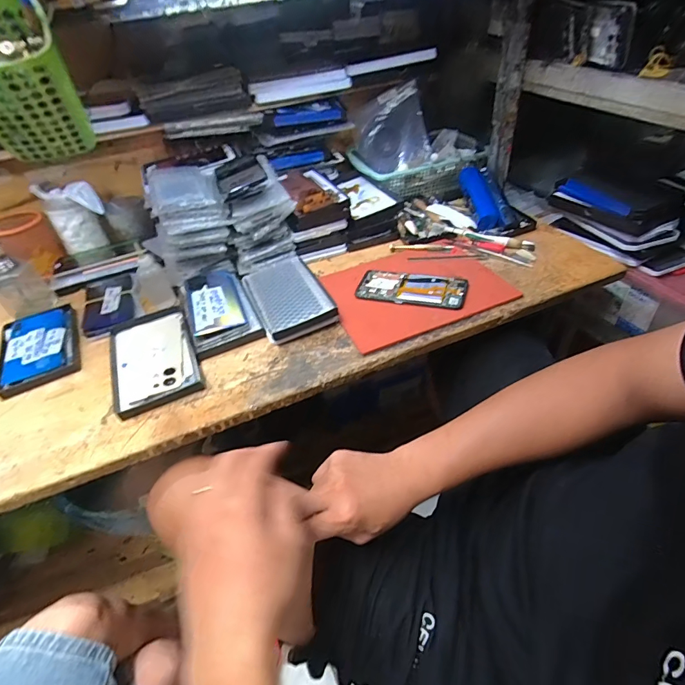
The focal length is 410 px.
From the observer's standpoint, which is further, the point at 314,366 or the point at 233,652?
the point at 314,366

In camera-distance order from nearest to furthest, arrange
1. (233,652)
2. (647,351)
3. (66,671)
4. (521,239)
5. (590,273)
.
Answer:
(233,652) → (647,351) → (66,671) → (590,273) → (521,239)

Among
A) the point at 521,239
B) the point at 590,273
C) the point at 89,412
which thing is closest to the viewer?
the point at 89,412

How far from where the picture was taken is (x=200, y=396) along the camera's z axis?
0.512 metres

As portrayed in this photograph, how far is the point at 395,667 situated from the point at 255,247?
0.584 metres

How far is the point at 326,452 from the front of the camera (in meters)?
1.085

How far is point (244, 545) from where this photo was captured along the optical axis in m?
0.268

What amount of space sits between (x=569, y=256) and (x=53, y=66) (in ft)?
2.201

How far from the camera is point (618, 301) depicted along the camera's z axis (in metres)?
0.669

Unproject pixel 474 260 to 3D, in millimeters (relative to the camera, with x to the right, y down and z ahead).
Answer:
(213, -132, 655)

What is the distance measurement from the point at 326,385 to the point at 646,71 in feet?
1.819

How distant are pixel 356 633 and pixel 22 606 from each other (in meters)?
0.908

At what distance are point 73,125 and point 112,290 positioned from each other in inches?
11.60

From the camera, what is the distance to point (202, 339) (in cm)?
56.4

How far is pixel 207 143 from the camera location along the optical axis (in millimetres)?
769

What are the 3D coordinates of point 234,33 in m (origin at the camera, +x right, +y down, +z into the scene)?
(-0.181, -0.523, 0.722)

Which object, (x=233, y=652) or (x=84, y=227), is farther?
(x=84, y=227)

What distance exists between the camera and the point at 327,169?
81.6cm

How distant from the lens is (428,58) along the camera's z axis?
0.745 m

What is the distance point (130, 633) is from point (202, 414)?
0.952ft

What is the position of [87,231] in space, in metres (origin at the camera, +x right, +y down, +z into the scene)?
(-0.448, -0.196, 0.752)

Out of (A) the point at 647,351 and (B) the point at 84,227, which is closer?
(A) the point at 647,351

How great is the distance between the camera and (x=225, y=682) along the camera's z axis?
9.27 inches
